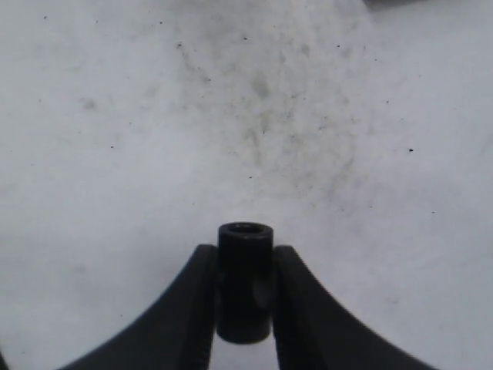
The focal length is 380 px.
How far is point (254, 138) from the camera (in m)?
0.313
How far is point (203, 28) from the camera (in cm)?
30.0
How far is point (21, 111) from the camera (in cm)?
26.6
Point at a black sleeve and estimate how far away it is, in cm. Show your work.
Location: (245, 286)
Endpoints: (245, 222), (245, 344)
Size in pixels = 344 - 222 = 122 px
Actual size ≈ 3.6 cm
Distance = focal length × actual size / size in pixels = 380 × 3.6 / 122 = 11.2 cm
